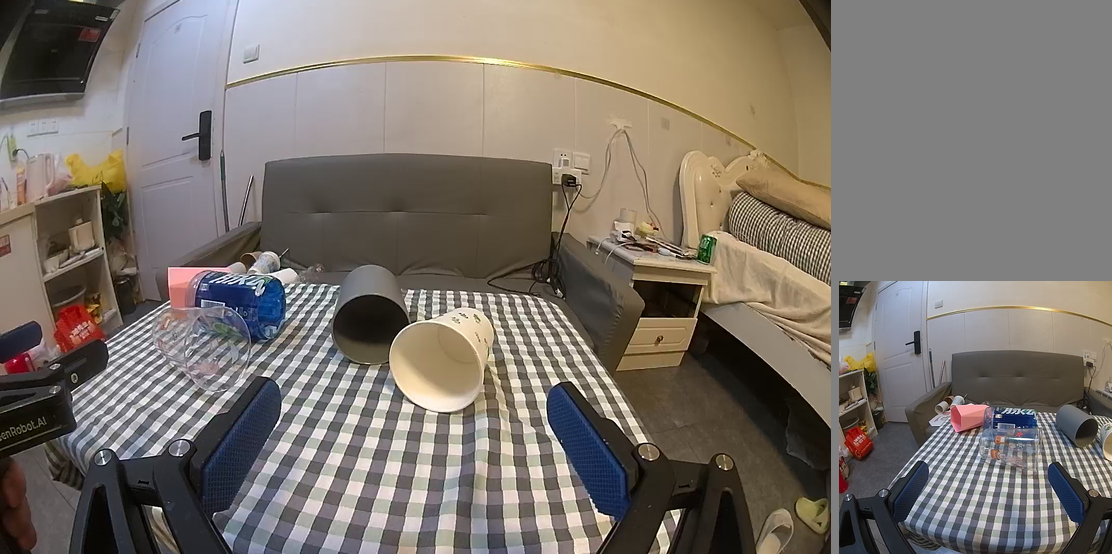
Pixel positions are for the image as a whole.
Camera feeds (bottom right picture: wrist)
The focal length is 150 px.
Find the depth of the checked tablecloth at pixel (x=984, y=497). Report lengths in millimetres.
In this image, the depth of the checked tablecloth at pixel (x=984, y=497) is roughly 179 millimetres.
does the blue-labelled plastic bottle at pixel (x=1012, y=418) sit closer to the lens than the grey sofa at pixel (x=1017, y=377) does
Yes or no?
Yes.
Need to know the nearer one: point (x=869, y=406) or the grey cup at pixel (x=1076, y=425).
In this photo, of point (x=869, y=406) and the grey cup at pixel (x=1076, y=425), the one closer to the camera is the grey cup at pixel (x=1076, y=425).
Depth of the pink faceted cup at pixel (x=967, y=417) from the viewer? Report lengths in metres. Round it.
The camera sees the pink faceted cup at pixel (x=967, y=417) at a depth of 0.33 metres.
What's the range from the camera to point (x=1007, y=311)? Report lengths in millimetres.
Along the camera's viewing axis, point (x=1007, y=311) is 1016 millimetres out.
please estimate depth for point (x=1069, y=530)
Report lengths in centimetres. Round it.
Point (x=1069, y=530) appears at a camera distance of 11 centimetres.
